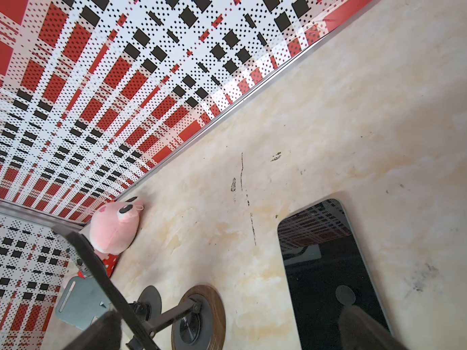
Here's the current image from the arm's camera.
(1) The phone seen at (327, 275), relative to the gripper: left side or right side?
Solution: right
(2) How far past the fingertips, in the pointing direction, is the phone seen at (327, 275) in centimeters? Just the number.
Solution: 8.5
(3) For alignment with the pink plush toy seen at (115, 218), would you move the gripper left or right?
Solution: left
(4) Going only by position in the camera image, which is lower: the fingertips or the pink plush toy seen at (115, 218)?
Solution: the fingertips
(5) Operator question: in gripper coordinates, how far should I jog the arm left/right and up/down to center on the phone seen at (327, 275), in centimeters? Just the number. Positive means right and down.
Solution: 8.5, 5.7
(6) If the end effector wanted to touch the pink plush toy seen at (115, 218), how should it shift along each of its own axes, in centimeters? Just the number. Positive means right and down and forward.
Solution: -22.1, 14.6, 32.0
